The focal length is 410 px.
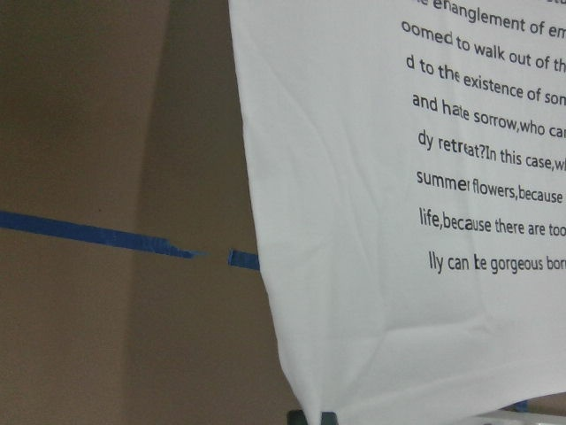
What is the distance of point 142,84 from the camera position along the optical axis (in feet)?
0.804

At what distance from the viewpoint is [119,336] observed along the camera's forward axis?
0.255m

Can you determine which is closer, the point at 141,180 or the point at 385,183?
the point at 385,183

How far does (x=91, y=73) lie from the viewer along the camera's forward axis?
24.1 centimetres

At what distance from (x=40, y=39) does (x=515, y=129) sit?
0.932 ft

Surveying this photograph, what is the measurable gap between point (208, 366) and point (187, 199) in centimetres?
10.8

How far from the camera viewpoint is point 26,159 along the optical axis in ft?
0.789

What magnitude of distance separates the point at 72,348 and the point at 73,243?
0.064 metres

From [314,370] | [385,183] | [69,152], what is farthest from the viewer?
[69,152]

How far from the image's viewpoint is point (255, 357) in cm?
27.0

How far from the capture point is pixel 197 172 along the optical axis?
0.253 metres

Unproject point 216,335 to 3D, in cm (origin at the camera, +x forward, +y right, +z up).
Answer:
(26.4, -4.3, -7.7)

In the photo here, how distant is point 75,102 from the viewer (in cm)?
24.2

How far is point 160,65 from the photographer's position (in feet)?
0.806

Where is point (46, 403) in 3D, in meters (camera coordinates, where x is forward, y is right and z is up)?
(0.247, -0.143, -0.113)

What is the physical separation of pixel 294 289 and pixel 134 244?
0.115 m

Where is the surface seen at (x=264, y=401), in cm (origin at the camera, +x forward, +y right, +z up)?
(27.3, -1.2, -12.4)

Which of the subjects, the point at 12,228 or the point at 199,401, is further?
the point at 199,401

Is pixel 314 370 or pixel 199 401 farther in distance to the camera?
pixel 199 401

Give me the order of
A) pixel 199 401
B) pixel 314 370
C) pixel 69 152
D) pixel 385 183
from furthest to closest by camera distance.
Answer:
1. pixel 199 401
2. pixel 69 152
3. pixel 385 183
4. pixel 314 370

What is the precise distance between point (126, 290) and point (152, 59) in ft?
0.460

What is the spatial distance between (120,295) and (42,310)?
4.6 centimetres

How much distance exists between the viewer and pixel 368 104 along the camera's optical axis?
0.734ft
